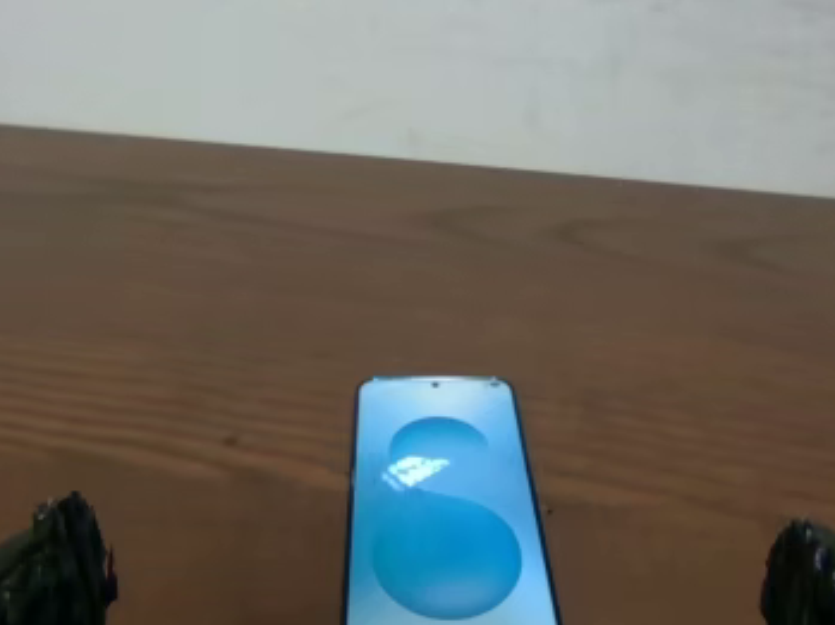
distance from fingertips to the phone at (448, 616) - 7.3 in
